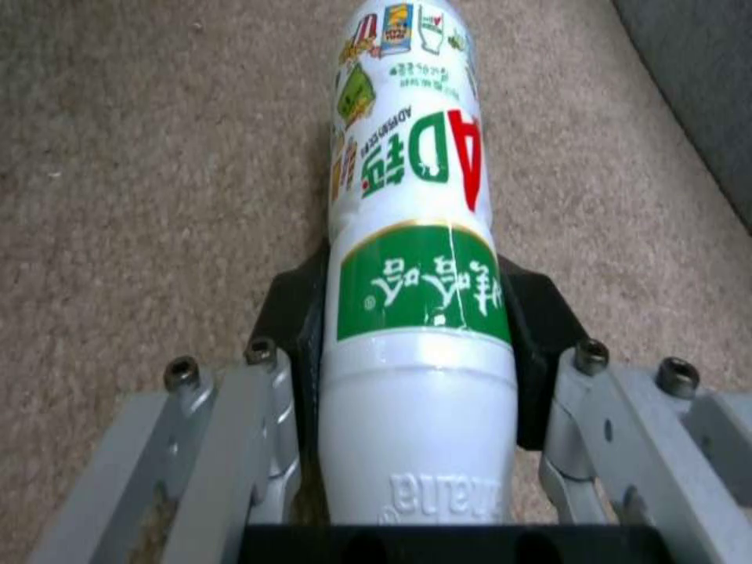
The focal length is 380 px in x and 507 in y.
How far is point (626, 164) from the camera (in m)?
0.252
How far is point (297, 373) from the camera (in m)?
0.084
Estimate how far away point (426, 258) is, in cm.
8.8
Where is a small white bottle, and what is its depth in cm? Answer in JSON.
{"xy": [411, 258], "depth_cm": 8.8}
